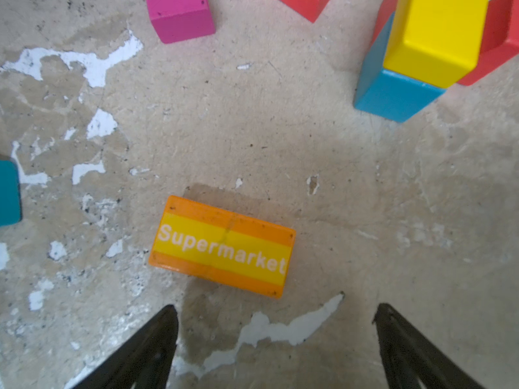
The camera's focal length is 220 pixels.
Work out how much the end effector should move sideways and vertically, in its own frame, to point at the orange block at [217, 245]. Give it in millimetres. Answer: 24 mm left and 28 mm up.
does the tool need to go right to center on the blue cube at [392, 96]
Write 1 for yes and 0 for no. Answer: 1
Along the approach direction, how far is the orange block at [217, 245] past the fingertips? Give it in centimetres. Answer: ~1.2 cm.
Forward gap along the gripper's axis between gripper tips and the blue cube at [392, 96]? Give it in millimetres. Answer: ~48 mm.
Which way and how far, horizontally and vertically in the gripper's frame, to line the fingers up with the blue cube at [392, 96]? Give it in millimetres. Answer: 56 mm right and 80 mm up.
